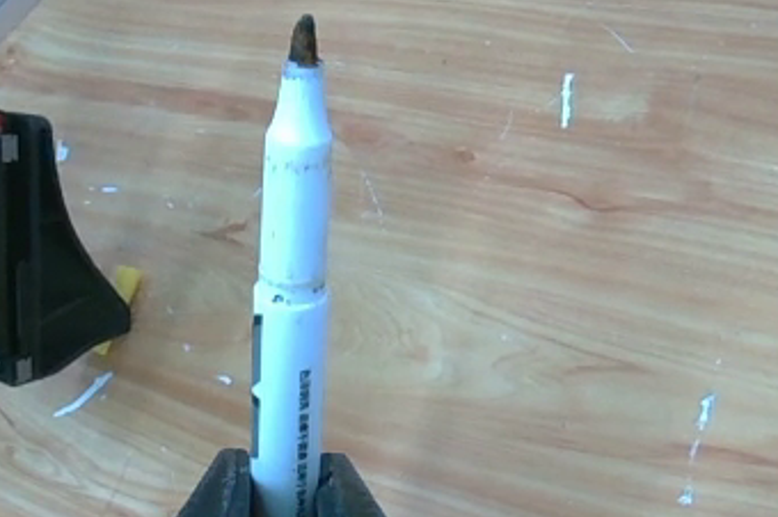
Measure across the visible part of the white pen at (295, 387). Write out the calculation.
Actual size ≈ 1.0 cm
Edge pixels: (250, 385), (326, 389)
Size in the image = √((326 - 250)² + (389 - 385)²) = 76 px
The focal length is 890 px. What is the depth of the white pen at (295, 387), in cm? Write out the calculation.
Depth = focal length · actual size / size in the image = 890 · 1.0 / 76 = 11.7 cm
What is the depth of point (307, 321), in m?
0.114
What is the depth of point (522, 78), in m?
0.383
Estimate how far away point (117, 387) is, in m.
0.407
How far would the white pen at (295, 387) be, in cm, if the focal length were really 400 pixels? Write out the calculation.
Depth = focal length · actual size / size in the image = 400 · 1.0 / 76 = 5.3 cm
